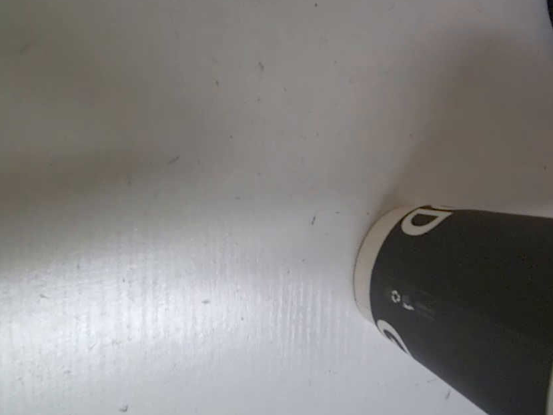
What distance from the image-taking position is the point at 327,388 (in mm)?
228

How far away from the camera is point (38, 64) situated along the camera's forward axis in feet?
0.43

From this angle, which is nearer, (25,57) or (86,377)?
(25,57)

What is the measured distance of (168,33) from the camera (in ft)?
0.50

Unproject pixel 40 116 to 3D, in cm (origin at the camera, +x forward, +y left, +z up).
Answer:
(13.4, 7.5, 2.7)

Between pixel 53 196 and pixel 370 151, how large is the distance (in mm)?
141

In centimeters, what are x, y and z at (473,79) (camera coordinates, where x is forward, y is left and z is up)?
(24.7, -10.0, 6.2)

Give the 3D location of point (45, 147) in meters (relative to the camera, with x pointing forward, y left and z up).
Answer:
(0.136, 0.075, 0.018)

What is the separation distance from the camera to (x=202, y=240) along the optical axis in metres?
0.17

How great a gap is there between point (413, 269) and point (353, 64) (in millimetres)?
86

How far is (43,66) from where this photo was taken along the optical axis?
0.13m

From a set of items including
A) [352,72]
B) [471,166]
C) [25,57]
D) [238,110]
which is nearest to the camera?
[25,57]

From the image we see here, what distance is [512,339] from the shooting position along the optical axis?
0.15 metres

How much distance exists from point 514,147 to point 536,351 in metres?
0.17

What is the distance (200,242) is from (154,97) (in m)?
0.06

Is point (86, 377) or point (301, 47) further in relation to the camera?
point (301, 47)

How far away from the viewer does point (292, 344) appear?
0.686 ft

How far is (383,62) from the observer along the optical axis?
0.691 feet

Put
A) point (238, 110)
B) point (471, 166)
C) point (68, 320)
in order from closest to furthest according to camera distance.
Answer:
point (68, 320) → point (238, 110) → point (471, 166)

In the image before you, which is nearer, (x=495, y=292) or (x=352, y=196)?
(x=495, y=292)

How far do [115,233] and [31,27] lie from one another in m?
0.07

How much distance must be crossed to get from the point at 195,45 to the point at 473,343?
137mm

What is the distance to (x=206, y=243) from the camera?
175 mm
